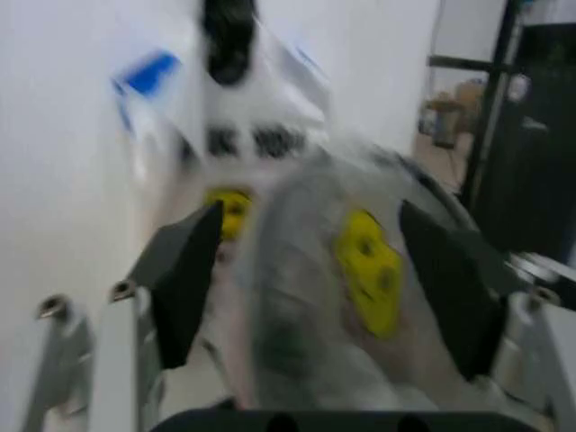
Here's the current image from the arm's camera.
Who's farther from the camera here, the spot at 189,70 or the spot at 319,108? spot at 319,108
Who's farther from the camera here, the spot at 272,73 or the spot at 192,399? spot at 192,399
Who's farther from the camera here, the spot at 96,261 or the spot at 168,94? spot at 96,261
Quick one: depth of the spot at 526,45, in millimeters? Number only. 629
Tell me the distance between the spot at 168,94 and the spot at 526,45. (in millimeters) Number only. 742
